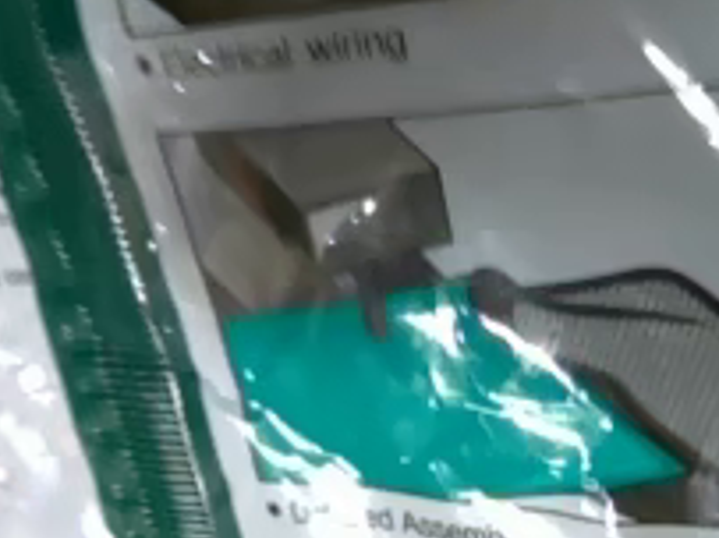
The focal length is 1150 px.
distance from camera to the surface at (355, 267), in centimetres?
roughly 10.2cm
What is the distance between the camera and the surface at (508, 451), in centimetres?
roughly 10.3cm
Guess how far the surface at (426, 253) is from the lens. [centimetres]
roughly 9.8cm
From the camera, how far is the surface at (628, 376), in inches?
roughly 3.7in
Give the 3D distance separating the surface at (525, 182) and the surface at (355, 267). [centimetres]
roughly 1.8cm
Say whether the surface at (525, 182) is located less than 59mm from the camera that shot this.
nope
